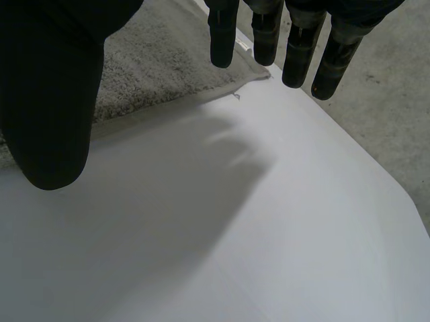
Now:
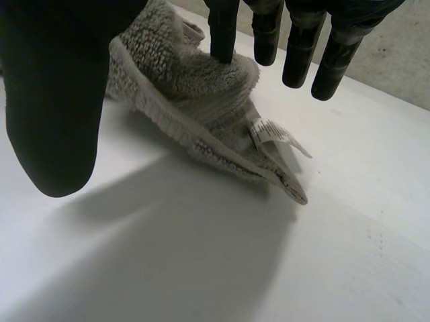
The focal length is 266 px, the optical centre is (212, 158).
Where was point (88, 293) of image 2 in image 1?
out of view
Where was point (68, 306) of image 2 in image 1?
out of view
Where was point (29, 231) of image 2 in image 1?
out of view
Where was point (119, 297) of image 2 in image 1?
out of view
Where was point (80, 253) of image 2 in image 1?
out of view
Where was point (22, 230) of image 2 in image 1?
out of view
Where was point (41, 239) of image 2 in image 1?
out of view
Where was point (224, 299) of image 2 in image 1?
out of view
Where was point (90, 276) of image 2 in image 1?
out of view
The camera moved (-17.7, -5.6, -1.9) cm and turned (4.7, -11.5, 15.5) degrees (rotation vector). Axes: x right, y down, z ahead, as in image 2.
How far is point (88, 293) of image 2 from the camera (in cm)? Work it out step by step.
Match in image 1: out of view, so can't triangulate
Depth ~ 18.7 cm
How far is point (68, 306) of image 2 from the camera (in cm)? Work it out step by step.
Match in image 1: out of view, so can't triangulate
Depth ~ 17.8 cm
